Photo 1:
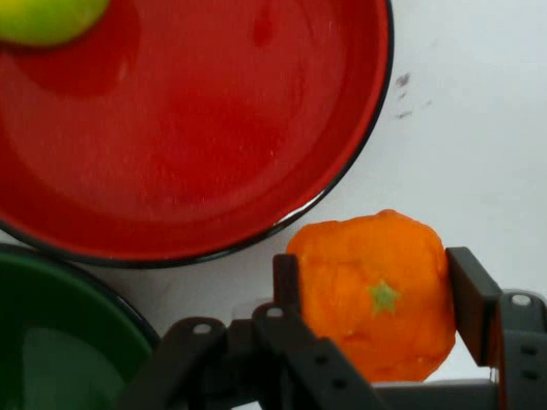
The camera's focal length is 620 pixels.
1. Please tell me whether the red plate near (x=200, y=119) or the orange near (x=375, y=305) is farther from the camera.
Between the red plate near (x=200, y=119) and the orange near (x=375, y=305), the object deeper in the scene is the red plate.
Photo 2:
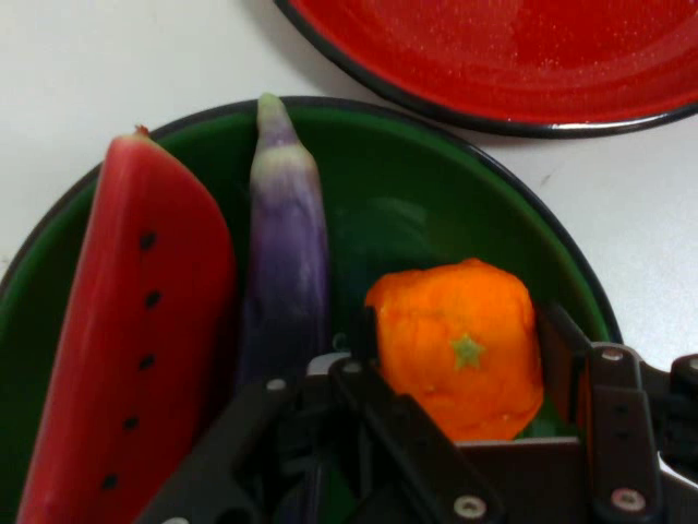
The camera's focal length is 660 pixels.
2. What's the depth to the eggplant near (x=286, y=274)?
The range from the camera to the eggplant near (x=286, y=274) is 0.200m.
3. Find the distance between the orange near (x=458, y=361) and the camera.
The orange near (x=458, y=361) has a depth from the camera of 0.178m.
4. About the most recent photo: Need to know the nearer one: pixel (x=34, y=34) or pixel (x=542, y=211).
Of the two, pixel (x=34, y=34) and pixel (x=542, y=211), the one nearest the camera is pixel (x=542, y=211).
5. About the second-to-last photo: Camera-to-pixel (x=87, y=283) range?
Pixel (x=87, y=283) appears at a camera distance of 0.288m.
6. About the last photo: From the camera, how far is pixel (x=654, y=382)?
Pixel (x=654, y=382) lies at roughly 0.148m from the camera.
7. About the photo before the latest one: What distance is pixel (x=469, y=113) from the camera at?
The depth of pixel (x=469, y=113) is 0.335m.
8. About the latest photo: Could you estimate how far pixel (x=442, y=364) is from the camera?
From where the picture was taken, pixel (x=442, y=364) is about 0.178m away.
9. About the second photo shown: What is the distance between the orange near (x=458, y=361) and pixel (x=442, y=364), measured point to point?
The estimated distance from pixel (x=442, y=364) to the orange near (x=458, y=361) is 0.005m.
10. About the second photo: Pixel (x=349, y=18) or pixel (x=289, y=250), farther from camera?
Comparing how far pixel (x=349, y=18) and pixel (x=289, y=250) are from the camera, the farther is pixel (x=349, y=18).
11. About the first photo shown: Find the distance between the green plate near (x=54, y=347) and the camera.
The scene depth at the green plate near (x=54, y=347) is 0.299m.
